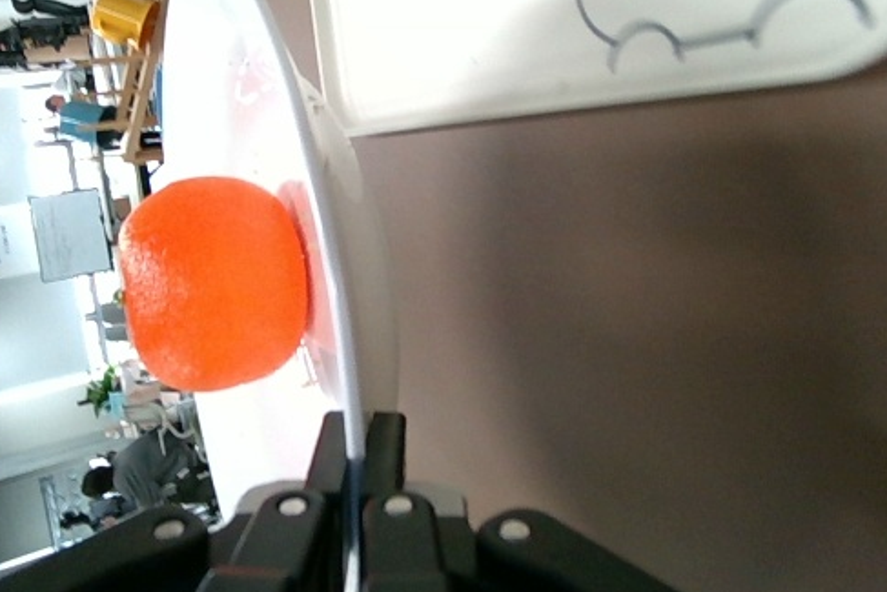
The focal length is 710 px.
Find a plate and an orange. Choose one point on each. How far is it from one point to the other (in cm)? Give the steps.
Plate: pixel (241, 113), depth ≈ 24.6 cm
Orange: pixel (210, 250), depth ≈ 21.0 cm
Difference in the image plane ≈ 4.5 cm
Depth difference = 24.6 - 21.0 = 3.6 cm
Distance = √(difference in the image plane² + depth difference²) = √(4.5² + 3.6²) = 5.8 cm
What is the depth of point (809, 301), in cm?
18.7
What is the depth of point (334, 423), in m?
0.151
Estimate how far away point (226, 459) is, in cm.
28.1
